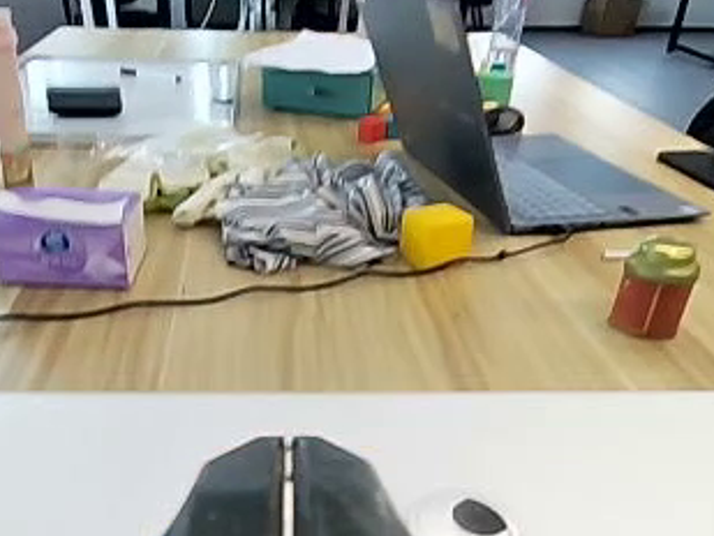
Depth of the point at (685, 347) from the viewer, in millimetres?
574 mm
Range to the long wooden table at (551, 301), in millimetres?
627 mm
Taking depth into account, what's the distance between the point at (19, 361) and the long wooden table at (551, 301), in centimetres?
43.5 cm
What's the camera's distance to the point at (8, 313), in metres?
0.538 m
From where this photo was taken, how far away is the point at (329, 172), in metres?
0.760 m
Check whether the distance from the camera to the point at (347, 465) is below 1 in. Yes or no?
no
